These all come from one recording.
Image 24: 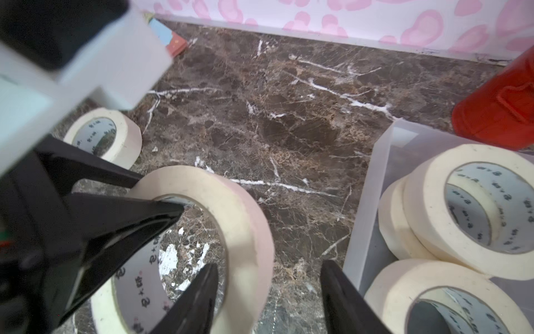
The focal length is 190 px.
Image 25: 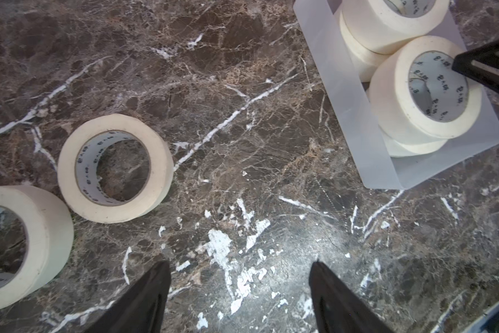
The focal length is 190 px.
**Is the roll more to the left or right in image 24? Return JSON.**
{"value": "left"}

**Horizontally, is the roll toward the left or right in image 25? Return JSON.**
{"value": "left"}

